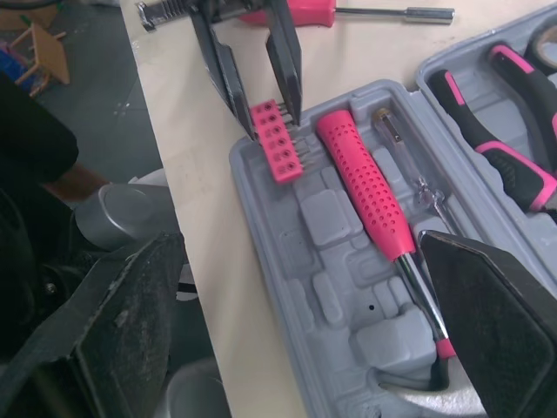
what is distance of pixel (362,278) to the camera approximately 0.184 m
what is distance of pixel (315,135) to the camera approximately 0.226 m
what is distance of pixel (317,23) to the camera approximately 0.273 m
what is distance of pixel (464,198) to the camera approximately 0.177 m
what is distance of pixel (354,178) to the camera approximately 0.197 m
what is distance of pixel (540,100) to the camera approximately 0.188 m
